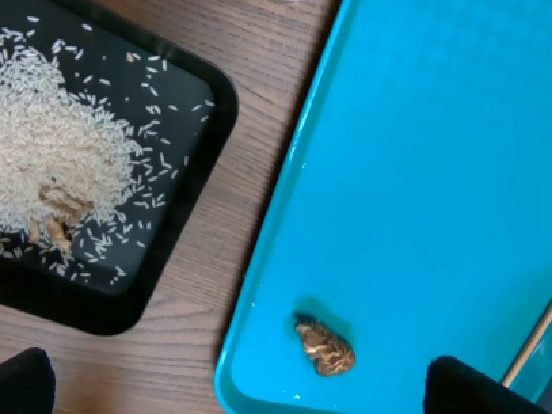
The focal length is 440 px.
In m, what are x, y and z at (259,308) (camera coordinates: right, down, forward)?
(-0.013, 0.079, 0.341)

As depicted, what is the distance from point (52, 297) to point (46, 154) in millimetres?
99

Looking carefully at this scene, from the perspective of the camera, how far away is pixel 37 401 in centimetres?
8.4

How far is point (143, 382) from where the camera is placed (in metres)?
0.34

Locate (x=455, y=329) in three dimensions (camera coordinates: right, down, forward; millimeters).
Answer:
(153, 105, 389)

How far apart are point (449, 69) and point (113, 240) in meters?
0.26

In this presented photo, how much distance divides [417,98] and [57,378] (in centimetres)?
33.7

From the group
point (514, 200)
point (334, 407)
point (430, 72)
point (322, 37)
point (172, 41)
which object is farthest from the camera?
point (334, 407)

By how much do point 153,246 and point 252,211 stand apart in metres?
0.07

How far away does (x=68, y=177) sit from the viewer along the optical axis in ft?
0.90

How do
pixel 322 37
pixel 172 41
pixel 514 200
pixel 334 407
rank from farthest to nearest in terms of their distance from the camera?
pixel 334 407 > pixel 514 200 > pixel 322 37 > pixel 172 41

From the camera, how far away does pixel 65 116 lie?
264 mm

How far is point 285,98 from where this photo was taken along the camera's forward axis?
11.73 inches

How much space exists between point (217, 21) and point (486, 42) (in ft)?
0.61

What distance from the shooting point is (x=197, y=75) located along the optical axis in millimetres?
278

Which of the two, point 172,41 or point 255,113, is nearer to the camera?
point 172,41

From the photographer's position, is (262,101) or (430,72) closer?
(262,101)

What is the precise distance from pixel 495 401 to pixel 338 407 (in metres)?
0.35

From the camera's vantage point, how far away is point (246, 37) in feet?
0.92

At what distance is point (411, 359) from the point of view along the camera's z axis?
1.277 feet

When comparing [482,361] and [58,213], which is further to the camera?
[482,361]

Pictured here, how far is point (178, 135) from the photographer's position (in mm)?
286

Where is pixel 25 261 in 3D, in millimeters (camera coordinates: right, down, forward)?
(-171, 37, 286)
